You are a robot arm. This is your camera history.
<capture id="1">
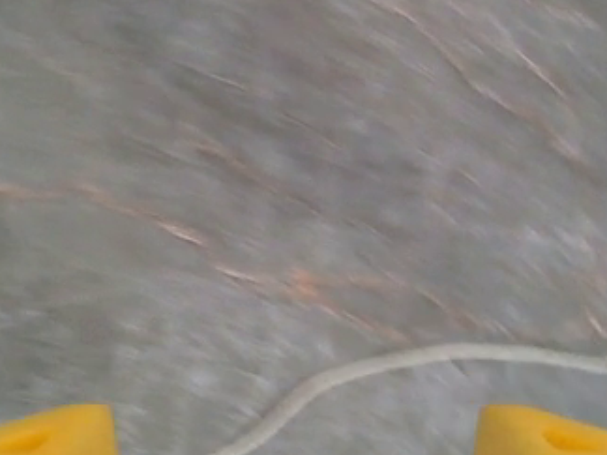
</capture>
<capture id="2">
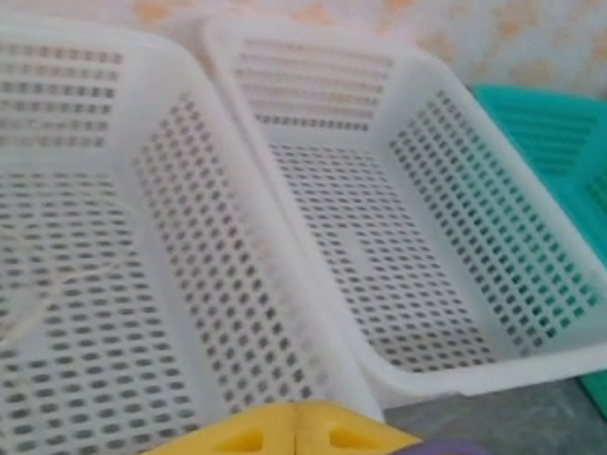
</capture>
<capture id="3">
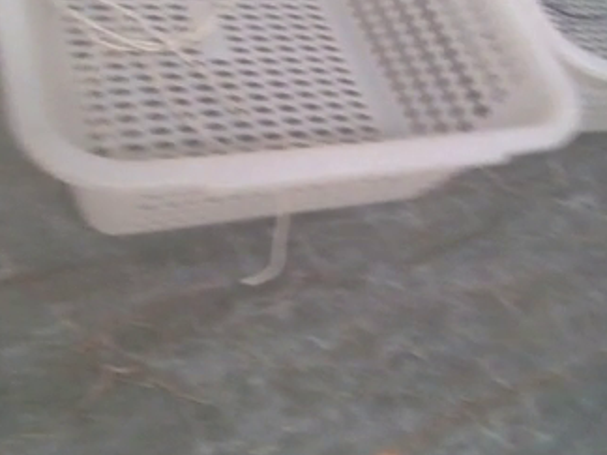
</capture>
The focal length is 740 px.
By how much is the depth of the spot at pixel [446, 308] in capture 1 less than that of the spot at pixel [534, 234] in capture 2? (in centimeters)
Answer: 35.1 cm
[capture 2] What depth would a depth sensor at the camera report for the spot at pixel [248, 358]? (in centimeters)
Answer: approximately 44.9 cm
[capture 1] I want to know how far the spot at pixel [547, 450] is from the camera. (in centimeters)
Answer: approximately 7.9 cm
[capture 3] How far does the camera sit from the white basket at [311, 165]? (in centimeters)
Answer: approximately 28.3 cm
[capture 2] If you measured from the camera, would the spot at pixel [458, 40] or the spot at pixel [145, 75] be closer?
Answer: the spot at pixel [145, 75]
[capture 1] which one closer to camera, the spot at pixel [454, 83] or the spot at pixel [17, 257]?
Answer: the spot at pixel [17, 257]
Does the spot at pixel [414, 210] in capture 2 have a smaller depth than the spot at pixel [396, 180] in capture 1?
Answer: no
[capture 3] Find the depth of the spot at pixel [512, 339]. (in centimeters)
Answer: approximately 40.2 cm
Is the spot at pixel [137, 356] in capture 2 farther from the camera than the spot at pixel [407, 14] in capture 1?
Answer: yes
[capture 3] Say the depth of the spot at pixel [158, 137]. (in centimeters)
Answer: approximately 38.9 cm
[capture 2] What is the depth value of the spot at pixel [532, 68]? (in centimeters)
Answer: approximately 79.4 cm
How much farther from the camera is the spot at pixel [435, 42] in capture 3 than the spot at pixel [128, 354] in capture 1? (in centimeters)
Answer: 21.1 cm
